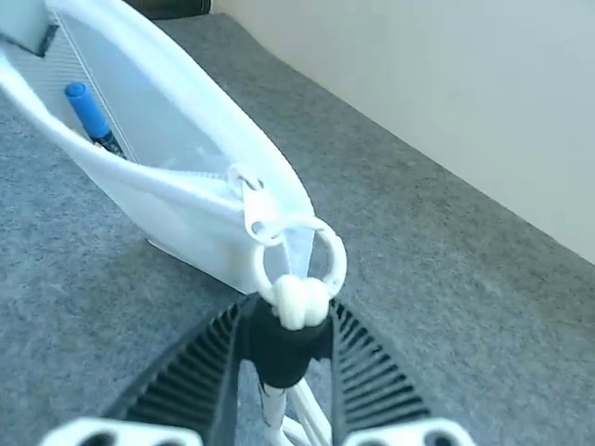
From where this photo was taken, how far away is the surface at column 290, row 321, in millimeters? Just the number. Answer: 110
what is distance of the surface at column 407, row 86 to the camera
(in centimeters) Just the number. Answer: 49
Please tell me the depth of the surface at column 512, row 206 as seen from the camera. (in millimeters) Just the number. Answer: 450
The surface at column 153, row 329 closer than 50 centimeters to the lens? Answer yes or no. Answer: yes
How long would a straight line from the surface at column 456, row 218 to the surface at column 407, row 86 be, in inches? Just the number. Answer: 7
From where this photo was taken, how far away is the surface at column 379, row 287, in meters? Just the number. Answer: 0.33
